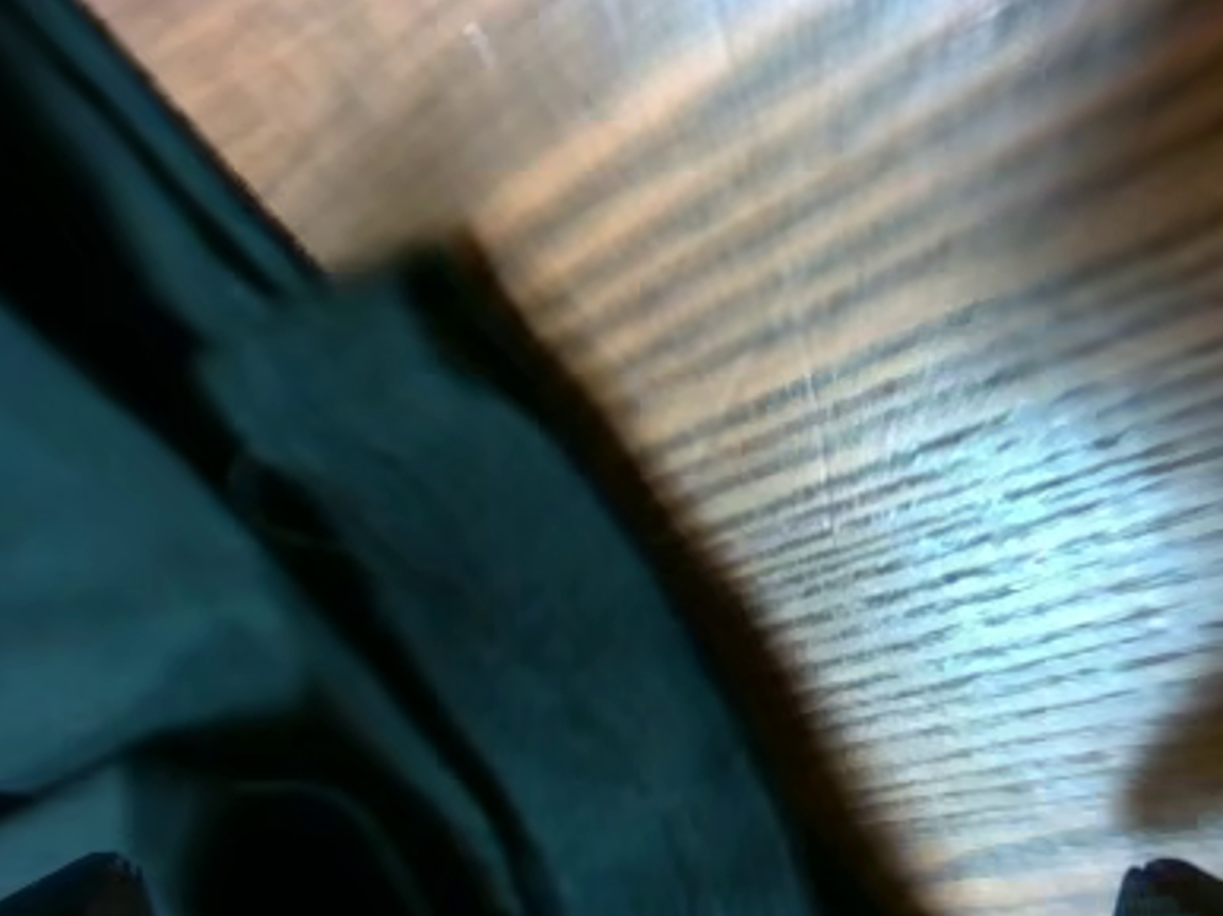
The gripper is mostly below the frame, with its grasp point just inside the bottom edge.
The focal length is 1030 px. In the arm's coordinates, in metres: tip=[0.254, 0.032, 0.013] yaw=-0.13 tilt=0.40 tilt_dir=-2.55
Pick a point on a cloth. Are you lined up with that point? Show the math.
Cloth: at (128, 572)
Going straight down, the gripper lands at: (692, 736)
Error right in the image ≈ -0.070 m
Error up in the image ≈ 0.005 m
Image right, in the arm's axes = (cos(yaw), sin(yaw)) = (cos(-0.13), sin(-0.13)) = (0.992, -0.130)
Image up, in the arm's axes = (-sin(yaw), cos(yaw)) = (0.130, 0.992)
Move = error right × image right + error up × image up = -0.070 × (0.992, -0.130) + 0.005 × (0.130, 0.992) = (-0.069, 0.014) m
Target = tip + move = (0.254, 0.032) + (-0.069, 0.014) = (0.185, 0.046) m
Distance to move = √((-0.069)² + 0.014²) = 0.070 m
Lined up (within 0.02 m)? 0.070 ≥ 0.02, so no
